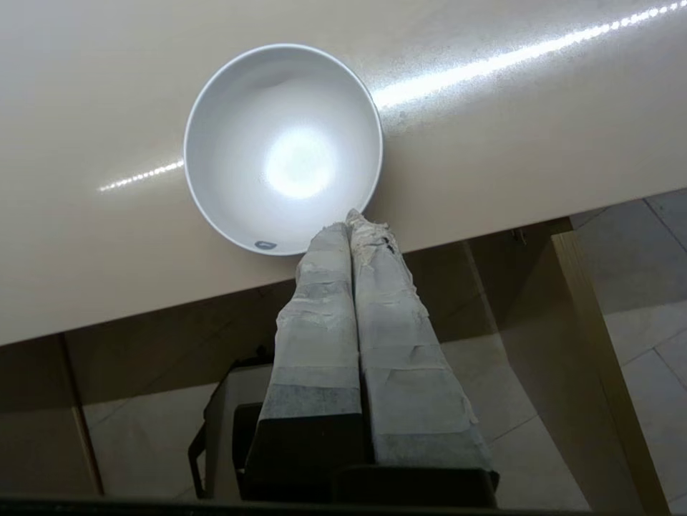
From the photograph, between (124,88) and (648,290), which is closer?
(124,88)

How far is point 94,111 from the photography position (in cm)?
33.0

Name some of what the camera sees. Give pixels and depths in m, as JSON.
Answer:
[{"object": "dish", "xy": [283, 147], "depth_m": 0.293}]

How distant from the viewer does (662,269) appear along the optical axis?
115.9 centimetres

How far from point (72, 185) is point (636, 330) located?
1.274 metres

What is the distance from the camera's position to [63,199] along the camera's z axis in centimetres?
34.0

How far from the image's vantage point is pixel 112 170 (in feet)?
1.088

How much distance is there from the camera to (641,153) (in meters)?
0.277

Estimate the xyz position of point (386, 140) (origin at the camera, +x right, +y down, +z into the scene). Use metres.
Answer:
(0.028, -0.075, 0.300)

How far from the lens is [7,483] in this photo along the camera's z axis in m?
1.180

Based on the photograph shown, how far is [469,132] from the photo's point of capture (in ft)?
0.957

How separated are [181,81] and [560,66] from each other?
24.5 centimetres

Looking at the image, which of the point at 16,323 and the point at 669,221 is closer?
the point at 16,323

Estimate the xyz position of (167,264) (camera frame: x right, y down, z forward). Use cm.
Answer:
(-12.9, 0.5, 33.2)

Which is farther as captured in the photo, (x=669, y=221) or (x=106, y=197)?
(x=669, y=221)

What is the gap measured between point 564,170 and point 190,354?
1.329 metres

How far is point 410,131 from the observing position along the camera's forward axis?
29.7 cm

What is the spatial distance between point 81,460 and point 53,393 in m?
0.248
